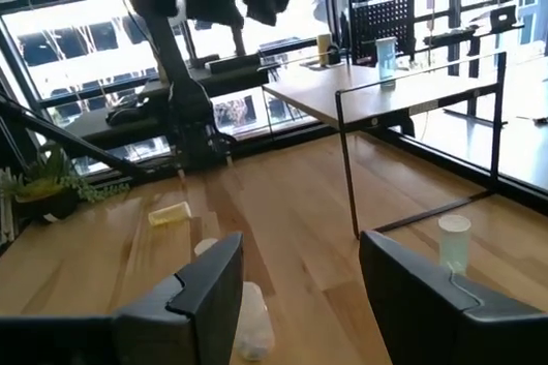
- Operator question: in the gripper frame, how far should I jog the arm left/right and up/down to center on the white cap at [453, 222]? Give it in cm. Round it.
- Right: 15 cm, down: 8 cm.
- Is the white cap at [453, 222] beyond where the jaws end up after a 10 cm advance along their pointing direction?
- Yes.
